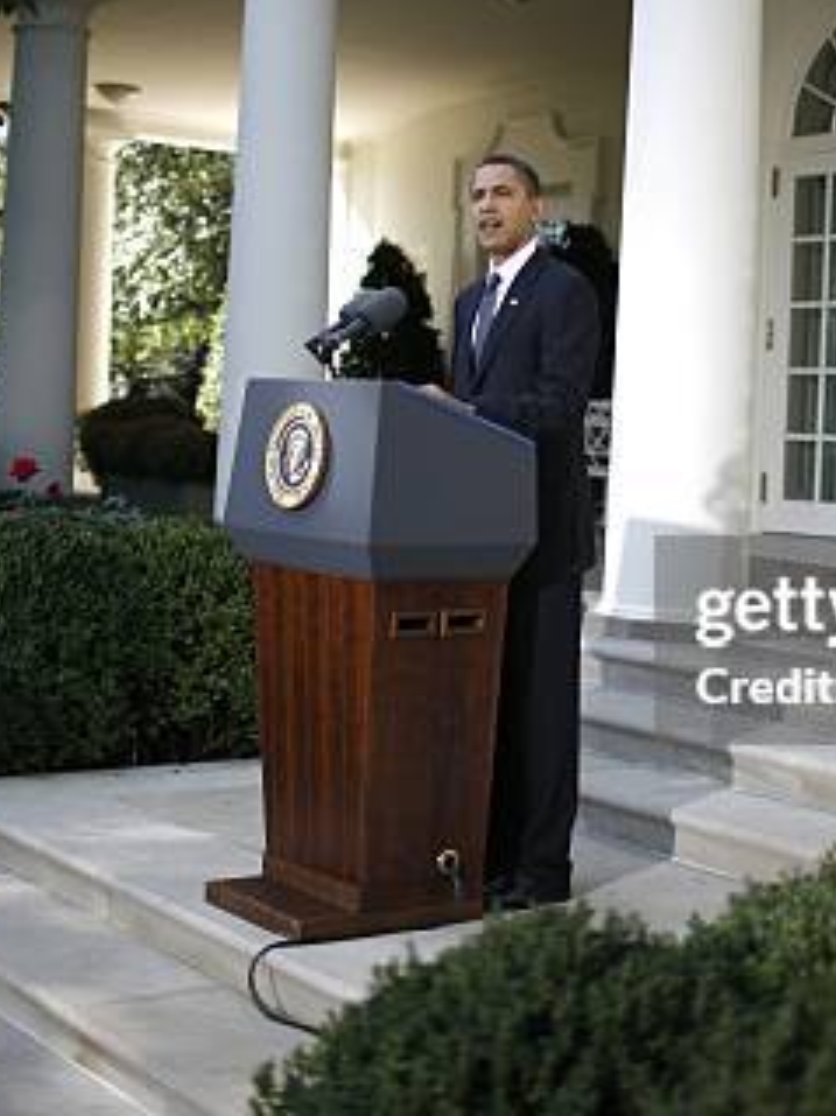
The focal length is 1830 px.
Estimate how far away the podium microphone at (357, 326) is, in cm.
414.8
